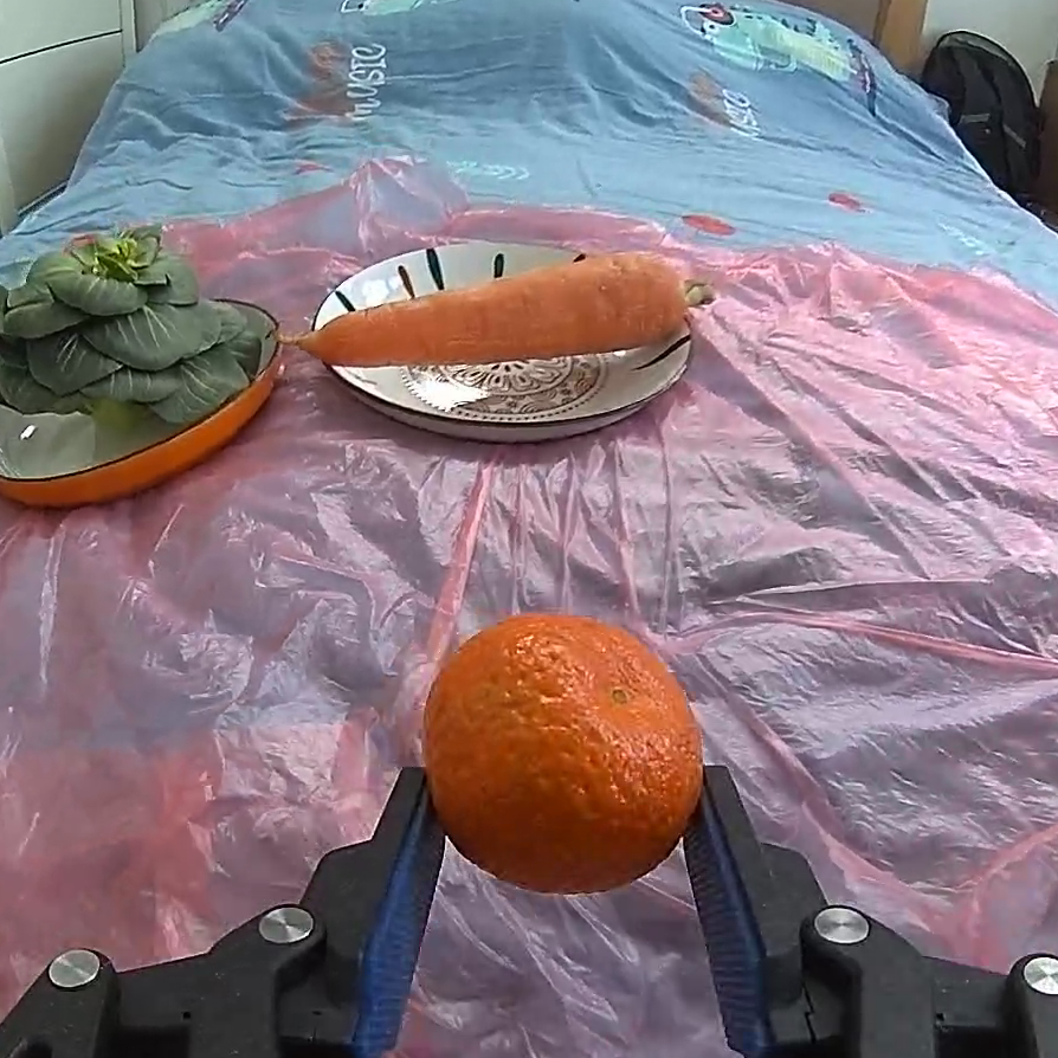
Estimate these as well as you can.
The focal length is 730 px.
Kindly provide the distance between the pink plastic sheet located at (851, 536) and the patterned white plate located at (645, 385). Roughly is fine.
approximately 12 centimeters
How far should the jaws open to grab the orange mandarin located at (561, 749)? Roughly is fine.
approximately 4 centimeters
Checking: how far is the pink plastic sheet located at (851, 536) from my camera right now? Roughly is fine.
approximately 27 centimeters
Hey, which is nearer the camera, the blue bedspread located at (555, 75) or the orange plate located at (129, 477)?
the orange plate
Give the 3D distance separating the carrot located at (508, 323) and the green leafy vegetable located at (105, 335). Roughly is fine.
approximately 18 centimeters
